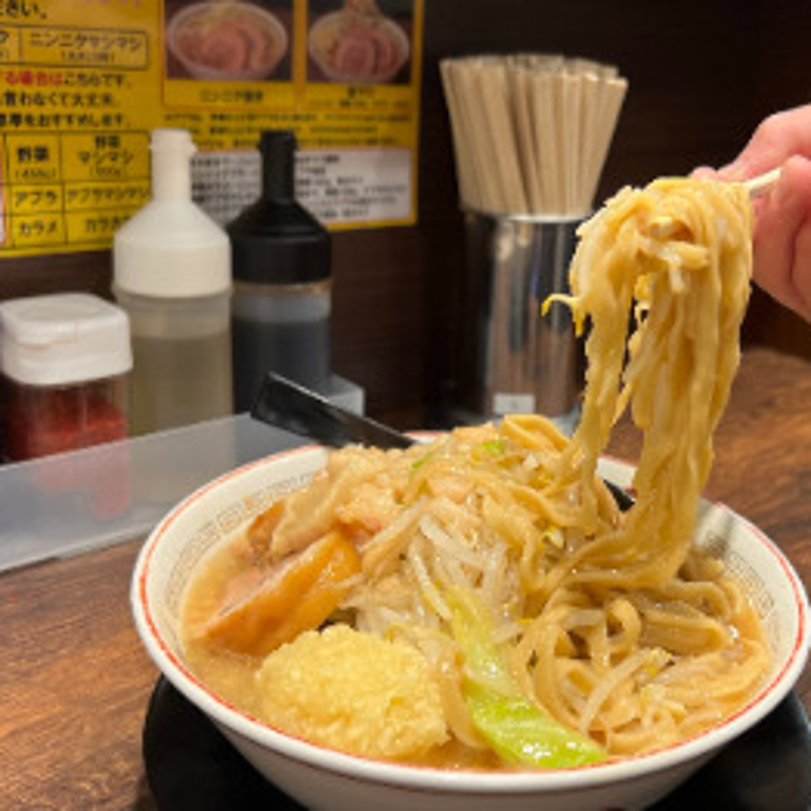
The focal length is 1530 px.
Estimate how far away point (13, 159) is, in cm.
80.6
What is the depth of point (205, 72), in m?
0.86
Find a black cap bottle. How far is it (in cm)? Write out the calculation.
Pixel: (280, 283)
Edge pixels: (252, 403), (277, 131)
Size in the image = √((277 − 252)² + (403 − 131)²) = 273 px
Real size ≈ 15.4 cm
Depth = focal length × real size / size in the image = 1530 × 15.4 / 273 = 86.3 cm
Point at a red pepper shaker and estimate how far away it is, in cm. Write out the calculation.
Pixel: (66, 391)
Edge pixels: (51, 295), (97, 512)
Size in the image = √((97 − 51)² + (512 − 295)²) = 222 px
Real size ≈ 11.2 cm
Depth = focal length × real size / size in the image = 1530 × 11.2 / 222 = 77.2 cm
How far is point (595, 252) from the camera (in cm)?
63.3
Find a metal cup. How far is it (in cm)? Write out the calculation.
Pixel: (515, 320)
Edge pixels: (515, 215), (515, 413)
Size in the image = 413 − 215 = 198 px
Real size ≈ 12.4 cm
Depth = focal length × real size / size in the image = 1530 × 12.4 / 198 = 95.8 cm
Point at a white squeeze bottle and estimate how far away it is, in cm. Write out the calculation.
Pixel: (174, 298)
Edge pixels: (168, 131), (181, 422)
Size in the image = √((181 − 168)² + (422 − 131)²) = 291 px
Real size ≈ 15.5 cm
Depth = focal length × real size / size in the image = 1530 × 15.5 / 291 = 81.5 cm
